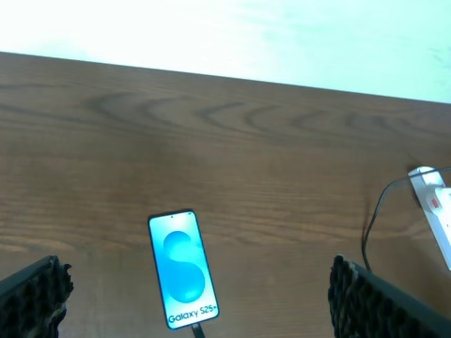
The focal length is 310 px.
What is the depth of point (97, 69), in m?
0.57
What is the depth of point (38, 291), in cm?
8.0
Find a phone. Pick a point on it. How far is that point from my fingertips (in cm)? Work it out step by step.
Where the fingertips would meet: pixel (199, 277), depth: about 9.5 cm
Phone: pixel (188, 296), depth: about 42.4 cm
Forward = object depth - fingertip depth = 42.4 - 9.5 = 32.9 cm
Right of the fingertips: about -1.9 cm
Down from the fingertips: about 14.3 cm
Straight-line distance = sqrt(forward^2 + right^2 + down^2) = sqrt(32.9^2 + (-1.9)^2 + 14.3^2) = 35.9 cm
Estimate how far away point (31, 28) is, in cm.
50.4
